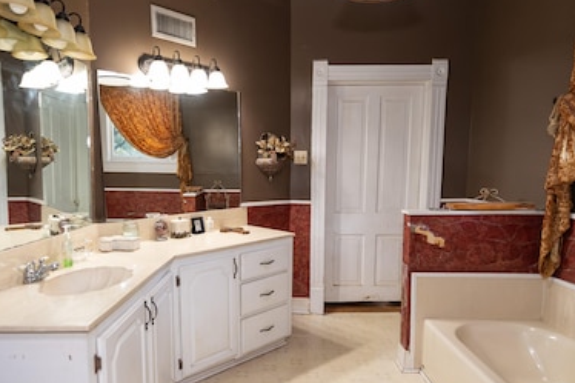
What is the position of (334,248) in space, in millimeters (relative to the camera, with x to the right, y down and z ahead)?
(417, 555, 3552)

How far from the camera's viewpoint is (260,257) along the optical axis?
2458 mm

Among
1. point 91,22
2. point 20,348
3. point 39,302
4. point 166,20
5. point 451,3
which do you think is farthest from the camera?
point 451,3

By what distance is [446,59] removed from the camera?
3.38 meters

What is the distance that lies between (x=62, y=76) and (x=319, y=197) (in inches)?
85.7

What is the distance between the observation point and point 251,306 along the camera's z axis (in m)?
2.41

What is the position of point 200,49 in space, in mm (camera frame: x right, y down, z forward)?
(-670, -1044, 2781)

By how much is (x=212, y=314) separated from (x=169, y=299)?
0.36 meters

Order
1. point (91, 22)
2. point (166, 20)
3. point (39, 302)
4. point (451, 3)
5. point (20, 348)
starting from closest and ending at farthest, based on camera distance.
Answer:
1. point (20, 348)
2. point (39, 302)
3. point (91, 22)
4. point (166, 20)
5. point (451, 3)

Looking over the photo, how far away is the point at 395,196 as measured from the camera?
11.6 feet

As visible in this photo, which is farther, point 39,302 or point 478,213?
point 478,213

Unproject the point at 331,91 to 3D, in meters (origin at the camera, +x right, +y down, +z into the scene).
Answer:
(0.37, -0.89, 3.47)

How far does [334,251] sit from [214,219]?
50.7 inches

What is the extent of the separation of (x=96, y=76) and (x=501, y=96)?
2.85 meters

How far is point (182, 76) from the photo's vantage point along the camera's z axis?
257 centimetres

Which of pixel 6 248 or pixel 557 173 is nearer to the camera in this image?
pixel 6 248

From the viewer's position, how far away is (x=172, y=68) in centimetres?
256

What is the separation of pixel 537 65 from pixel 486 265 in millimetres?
1331

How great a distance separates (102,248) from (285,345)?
151 centimetres

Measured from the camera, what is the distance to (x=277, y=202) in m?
3.31

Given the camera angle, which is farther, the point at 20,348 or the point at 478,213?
the point at 478,213

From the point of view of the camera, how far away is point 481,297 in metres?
2.41

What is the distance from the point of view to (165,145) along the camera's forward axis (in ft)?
8.27
